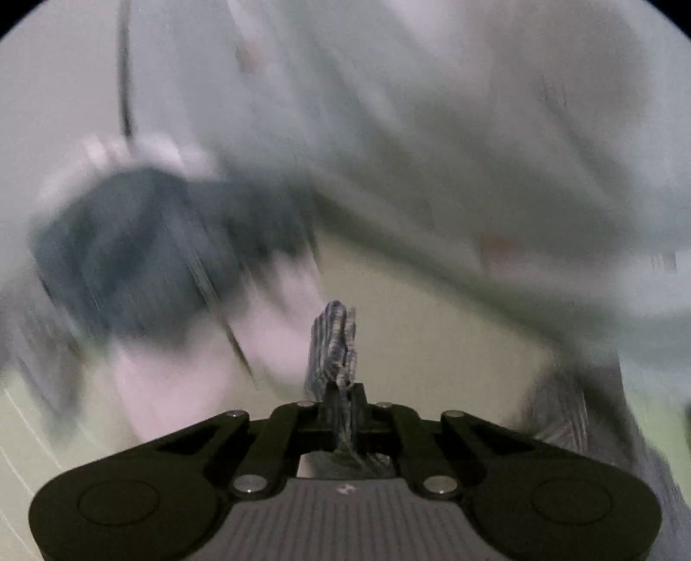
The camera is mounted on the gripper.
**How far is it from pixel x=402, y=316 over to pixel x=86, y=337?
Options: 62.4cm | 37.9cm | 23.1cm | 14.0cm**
37.9cm

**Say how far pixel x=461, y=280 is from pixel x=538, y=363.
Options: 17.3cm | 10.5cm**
17.3cm

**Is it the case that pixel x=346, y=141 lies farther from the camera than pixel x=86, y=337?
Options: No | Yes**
Yes

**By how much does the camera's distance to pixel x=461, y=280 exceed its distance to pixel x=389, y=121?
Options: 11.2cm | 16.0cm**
11.2cm

